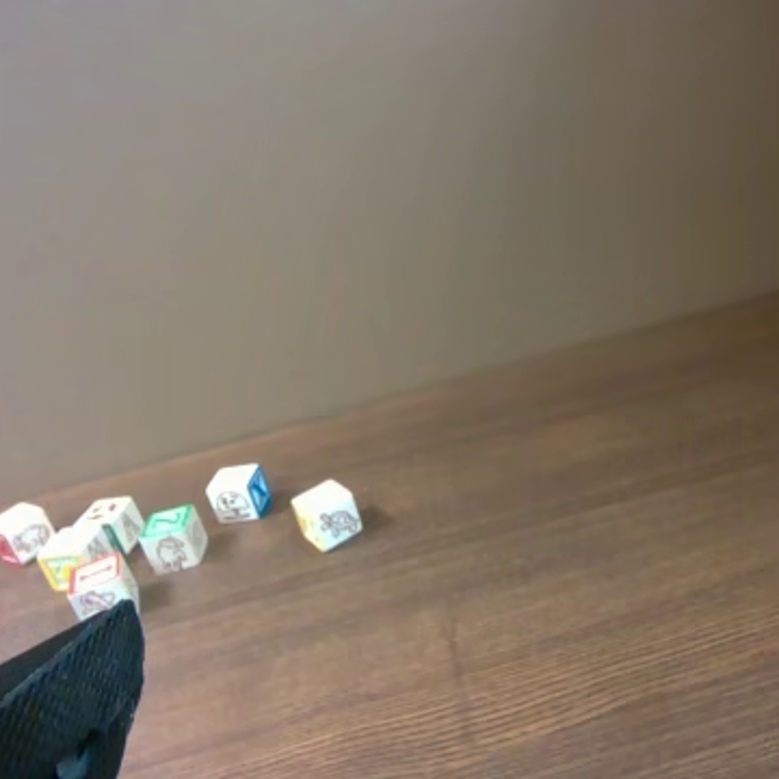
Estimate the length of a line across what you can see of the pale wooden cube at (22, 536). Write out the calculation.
Real span ≈ 4.0 cm
Opposite edges: (6, 510), (34, 556)
Span in the image = √((34 − 6)² + (556 − 510)²) = 54 px
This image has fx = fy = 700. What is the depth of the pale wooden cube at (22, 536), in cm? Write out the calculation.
Depth = focal length × real span / span in the image = 700 × 4.0 / 54 = 51.9 cm
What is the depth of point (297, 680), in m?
0.350
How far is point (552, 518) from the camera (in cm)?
43.3
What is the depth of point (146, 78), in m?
0.501
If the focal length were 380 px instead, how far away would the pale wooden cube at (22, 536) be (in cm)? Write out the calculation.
Depth = focal length × real span / span in the image = 380 × 4.0 / 54 = 28.1 cm
